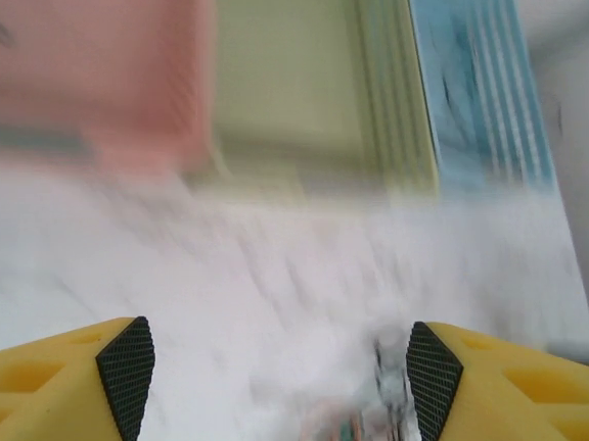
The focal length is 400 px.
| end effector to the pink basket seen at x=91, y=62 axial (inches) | 9.8 |
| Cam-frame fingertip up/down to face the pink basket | up |
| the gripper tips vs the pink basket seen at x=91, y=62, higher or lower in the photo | lower |
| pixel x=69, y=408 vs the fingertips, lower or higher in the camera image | lower |
